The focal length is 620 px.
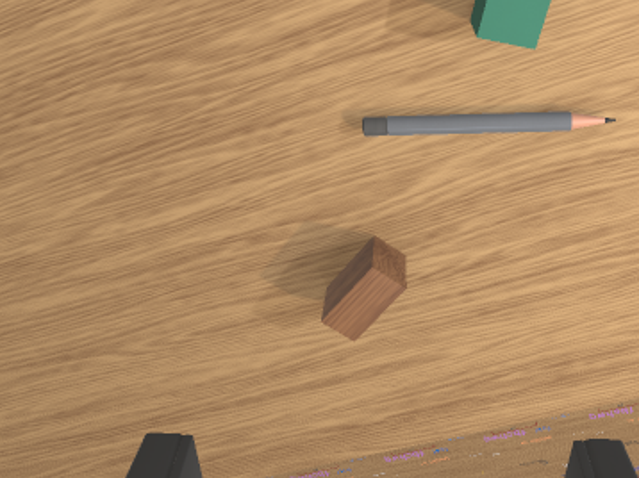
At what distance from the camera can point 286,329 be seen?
428 mm

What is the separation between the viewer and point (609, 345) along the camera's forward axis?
406 millimetres

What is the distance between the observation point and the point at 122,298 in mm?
429

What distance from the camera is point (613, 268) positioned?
0.372 m

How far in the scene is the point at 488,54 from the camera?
30.7cm

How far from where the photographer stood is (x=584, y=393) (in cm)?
43.2

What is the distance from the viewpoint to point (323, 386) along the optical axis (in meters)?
0.454

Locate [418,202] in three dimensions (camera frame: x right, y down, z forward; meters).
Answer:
(0.059, -0.022, 0.362)

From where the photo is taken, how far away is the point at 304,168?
1.175 ft

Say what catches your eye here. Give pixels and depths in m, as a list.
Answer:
- pen (479, 123): 0.319 m
